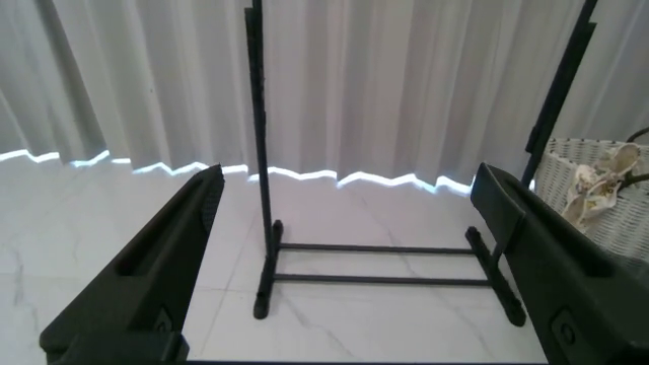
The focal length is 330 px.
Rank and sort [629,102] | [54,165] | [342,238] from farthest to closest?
1. [54,165]
2. [629,102]
3. [342,238]

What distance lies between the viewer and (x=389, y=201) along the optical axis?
4.617ft

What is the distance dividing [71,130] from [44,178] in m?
0.248

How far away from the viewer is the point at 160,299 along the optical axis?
0.132 meters

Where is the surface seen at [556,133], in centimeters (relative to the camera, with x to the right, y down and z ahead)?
(100.0, -22.3, 139.6)

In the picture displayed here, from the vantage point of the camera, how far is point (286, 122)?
143.7cm

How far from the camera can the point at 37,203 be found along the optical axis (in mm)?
1273

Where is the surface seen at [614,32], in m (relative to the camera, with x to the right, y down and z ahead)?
(1.077, -0.565, 1.205)

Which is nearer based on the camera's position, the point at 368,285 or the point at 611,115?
the point at 368,285

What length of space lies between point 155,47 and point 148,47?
0.026 metres

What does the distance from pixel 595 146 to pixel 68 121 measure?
2012mm

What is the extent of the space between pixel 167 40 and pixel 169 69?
0.115m

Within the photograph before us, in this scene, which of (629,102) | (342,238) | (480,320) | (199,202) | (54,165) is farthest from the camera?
(54,165)

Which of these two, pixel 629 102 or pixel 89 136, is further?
pixel 89 136

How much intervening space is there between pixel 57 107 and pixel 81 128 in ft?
0.396

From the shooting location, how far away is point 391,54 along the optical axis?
1.269m

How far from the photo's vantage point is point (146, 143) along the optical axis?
59.83 inches

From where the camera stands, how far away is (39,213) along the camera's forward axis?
4.001 ft

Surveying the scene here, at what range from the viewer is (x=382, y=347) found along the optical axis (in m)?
0.831

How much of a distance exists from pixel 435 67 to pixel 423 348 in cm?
101.5

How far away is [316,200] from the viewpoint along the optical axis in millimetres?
1382

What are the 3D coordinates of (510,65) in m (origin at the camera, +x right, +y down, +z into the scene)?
(0.735, -0.471, 1.277)

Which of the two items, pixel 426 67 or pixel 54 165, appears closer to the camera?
pixel 426 67
